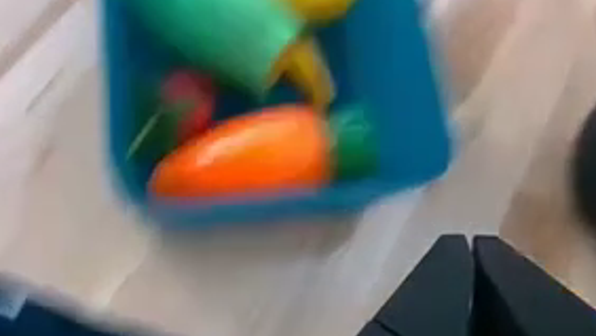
Q: How far back from the lens is the spot at pixel (212,108), in mm? Just the number.
A: 312
Q: Quick one: depth of the spot at pixel (368,168), in mm? Just the number.
A: 293
Q: Please report the distance between the lens and the spot at pixel (267,233). (Unit: mm) Just the number.
A: 307
